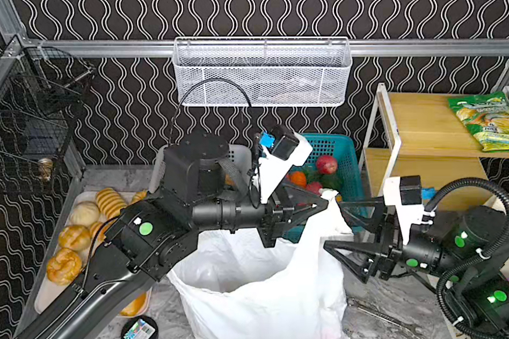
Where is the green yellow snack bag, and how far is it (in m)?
(496, 126), 0.801 m
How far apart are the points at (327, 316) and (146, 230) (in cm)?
45.0
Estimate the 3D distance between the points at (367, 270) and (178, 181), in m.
0.290
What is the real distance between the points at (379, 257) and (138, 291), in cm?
30.9
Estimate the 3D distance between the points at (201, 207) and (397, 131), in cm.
49.8
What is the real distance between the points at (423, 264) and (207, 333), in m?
0.421
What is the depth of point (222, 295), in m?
0.690
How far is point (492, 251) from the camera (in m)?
0.465
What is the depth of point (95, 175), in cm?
123.3
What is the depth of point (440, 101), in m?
0.894
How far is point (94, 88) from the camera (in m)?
1.067
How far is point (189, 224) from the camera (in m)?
0.464
